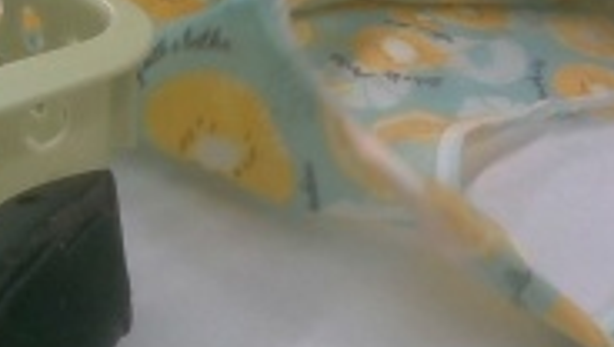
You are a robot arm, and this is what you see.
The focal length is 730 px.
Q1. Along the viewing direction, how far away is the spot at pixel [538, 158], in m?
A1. Approx. 0.265 metres.

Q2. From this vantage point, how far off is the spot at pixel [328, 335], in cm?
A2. Approx. 19.0 centimetres.

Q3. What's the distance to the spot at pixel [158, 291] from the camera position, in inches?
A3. Approx. 7.7 inches.

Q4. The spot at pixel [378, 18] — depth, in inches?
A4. Approx. 13.1 inches.

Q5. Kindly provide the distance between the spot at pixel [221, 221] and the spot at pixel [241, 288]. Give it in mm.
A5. Approx. 26 millimetres.

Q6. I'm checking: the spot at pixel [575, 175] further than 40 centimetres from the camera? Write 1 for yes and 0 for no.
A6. 0

